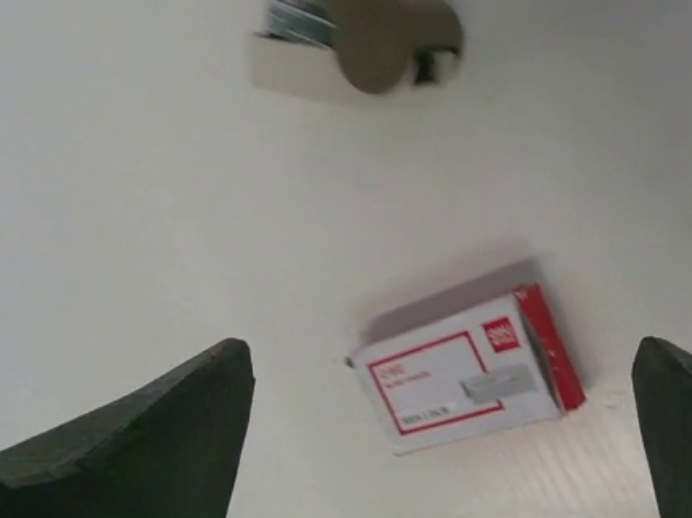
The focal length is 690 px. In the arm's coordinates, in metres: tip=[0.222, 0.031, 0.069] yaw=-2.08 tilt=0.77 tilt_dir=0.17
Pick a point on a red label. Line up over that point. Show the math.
Red label: pixel (498, 327)
Where the gripper would land: (551, 274)
Gap right in the image ~ -0.010 m
Gap up in the image ~ -0.015 m
Image right, in the arm's axes = (cos(yaw), sin(yaw)) = (cos(-2.08), sin(-2.08)) = (-0.487, -0.873)
Image up, in the arm's axes = (-sin(yaw), cos(yaw)) = (0.873, -0.487)
Move = gap right * image right + gap up * image up = -0.010 * (-0.487, -0.873) + (-0.015) * (0.873, -0.487) = (-0.008, 0.016) m
New position = tip + move = (0.222, 0.031) + (-0.008, 0.016) = (0.214, 0.047) m
Length of the move = sqrt((-0.008)**2 + 0.016**2) = 0.018 m
Lined up before moving (within 0.02 m)? 0.018 < 0.02, so yes
